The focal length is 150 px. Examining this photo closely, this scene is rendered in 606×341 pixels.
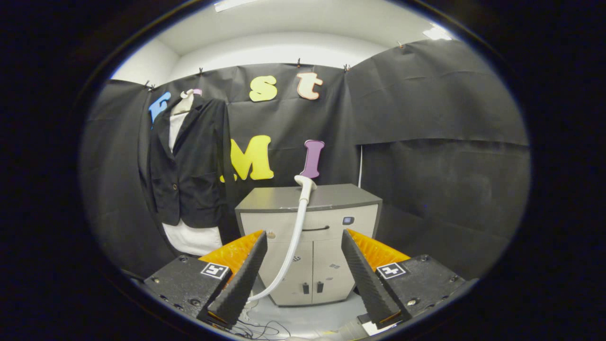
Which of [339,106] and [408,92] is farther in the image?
[339,106]

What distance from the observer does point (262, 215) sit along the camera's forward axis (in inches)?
17.97

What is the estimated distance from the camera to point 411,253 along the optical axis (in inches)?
21.71

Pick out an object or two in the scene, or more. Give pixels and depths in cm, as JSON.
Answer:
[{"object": "grey cabinet", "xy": [341, 197], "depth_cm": 56.1}, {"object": "white garment", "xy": [191, 239], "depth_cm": 42.6}]

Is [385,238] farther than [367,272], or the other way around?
[385,238]

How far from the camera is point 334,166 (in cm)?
104.6

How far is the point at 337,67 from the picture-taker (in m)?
0.95

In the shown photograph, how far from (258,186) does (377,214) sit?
75.4 cm

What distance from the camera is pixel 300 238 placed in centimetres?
48.3

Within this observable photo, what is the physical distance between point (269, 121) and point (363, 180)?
79.7 cm

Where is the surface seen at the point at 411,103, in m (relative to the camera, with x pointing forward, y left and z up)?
(0.514, -0.486, 0.372)

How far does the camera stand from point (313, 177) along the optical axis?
1.05 meters

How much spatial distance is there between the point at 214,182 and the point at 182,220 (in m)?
0.24

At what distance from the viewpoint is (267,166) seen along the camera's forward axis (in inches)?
38.20

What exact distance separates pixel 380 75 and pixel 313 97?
50.9 centimetres

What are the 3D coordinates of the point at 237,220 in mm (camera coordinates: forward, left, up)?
(452, 234, -188)

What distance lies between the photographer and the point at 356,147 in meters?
1.03
